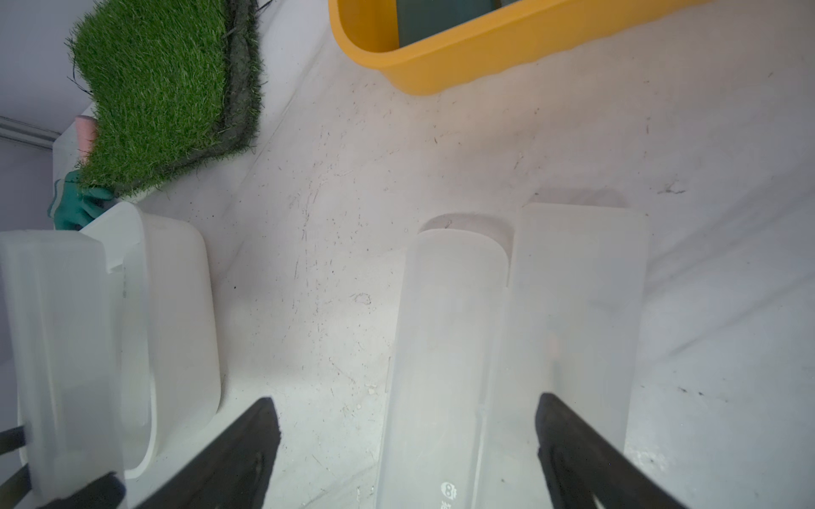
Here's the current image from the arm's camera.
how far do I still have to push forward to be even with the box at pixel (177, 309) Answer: around 16.9 centimeters
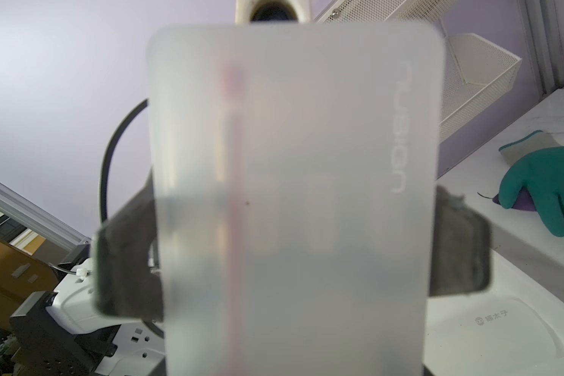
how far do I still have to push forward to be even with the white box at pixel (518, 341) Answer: around 14.9 centimeters
